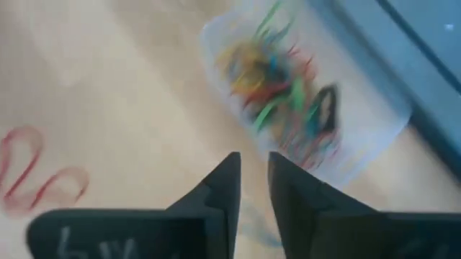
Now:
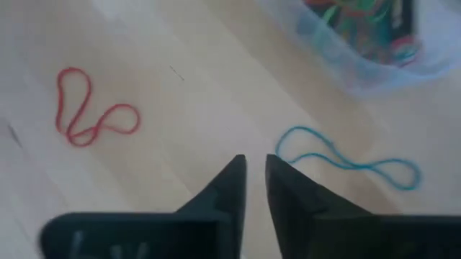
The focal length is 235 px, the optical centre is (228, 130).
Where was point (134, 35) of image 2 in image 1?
[90, 102]
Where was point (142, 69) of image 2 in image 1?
[94, 136]
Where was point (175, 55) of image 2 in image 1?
[127, 126]
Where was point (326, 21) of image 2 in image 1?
[264, 115]
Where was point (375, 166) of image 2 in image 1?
hidden
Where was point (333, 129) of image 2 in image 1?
[263, 206]
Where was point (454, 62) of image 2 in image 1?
[367, 153]
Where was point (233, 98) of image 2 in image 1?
[177, 171]
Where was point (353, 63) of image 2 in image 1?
[286, 148]
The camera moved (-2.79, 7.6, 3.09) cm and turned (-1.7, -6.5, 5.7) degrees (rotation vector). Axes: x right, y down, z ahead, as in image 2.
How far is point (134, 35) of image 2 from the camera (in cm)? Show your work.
Match in image 1: (90, 102)
Lens distortion: small
Corrected for the turn = (90, 102) rotated by (1.7, 6.5, -5.7) degrees = (121, 109)
Disparity in y = 109 - 35 = 74 px
Pixels from centre = 109 - 130 = -21 px
Depth = (focal length * move down - pixels from centre * move ahead) / disparity = (235 * 7.6 - (-21) * 3.09) / 74 = (1786 - (-64.89)) / 74 = 1850.89 / 74 = 25.0 cm
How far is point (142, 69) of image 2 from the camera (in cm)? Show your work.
Match in image 1: (94, 136)
Lens distortion: small
Corrected for the turn = (94, 136) rotated by (1.7, 6.5, -5.7) degrees = (128, 140)
Disparity in y = 140 - 69 = 71 px
Pixels from centre = 140 - 130 = 10 px
Depth = (focal length * move down - pixels from centre * move ahead) / disparity = (235 * 7.6 - 10 * 3.09) / 71 = (1786 - 30.9) / 71 = 1755.1 / 71 = 24.7 cm
